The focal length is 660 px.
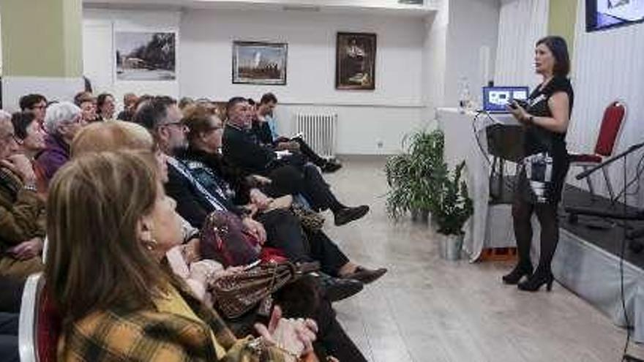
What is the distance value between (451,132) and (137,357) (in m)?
4.26

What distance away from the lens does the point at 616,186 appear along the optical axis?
5793 mm

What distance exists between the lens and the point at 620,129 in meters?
5.37

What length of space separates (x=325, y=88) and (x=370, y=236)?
575cm

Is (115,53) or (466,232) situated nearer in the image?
(466,232)

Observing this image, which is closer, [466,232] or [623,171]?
[466,232]

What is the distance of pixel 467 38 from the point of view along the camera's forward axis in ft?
30.1

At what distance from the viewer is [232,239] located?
254cm

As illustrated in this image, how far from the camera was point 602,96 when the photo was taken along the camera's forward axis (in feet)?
20.1

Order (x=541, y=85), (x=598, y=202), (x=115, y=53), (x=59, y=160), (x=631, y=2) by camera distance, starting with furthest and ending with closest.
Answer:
1. (x=115, y=53)
2. (x=598, y=202)
3. (x=631, y=2)
4. (x=541, y=85)
5. (x=59, y=160)

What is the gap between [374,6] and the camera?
9.73 meters

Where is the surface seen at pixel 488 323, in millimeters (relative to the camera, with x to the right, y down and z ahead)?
(870, 746, 3463)

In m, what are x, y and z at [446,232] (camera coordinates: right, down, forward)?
(0.87, 0.36, 4.66)

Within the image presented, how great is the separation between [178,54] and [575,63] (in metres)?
6.07

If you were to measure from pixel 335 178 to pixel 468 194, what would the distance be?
12.7 feet

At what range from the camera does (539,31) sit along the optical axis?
759 cm

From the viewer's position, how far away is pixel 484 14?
30.0 feet

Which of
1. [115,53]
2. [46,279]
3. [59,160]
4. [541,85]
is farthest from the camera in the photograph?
[115,53]

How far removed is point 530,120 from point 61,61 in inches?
171

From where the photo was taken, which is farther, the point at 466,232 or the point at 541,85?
the point at 466,232

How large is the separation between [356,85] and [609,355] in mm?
8015

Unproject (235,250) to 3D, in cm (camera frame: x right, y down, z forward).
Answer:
(-33, 26, 252)

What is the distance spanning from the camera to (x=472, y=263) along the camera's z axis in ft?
15.0
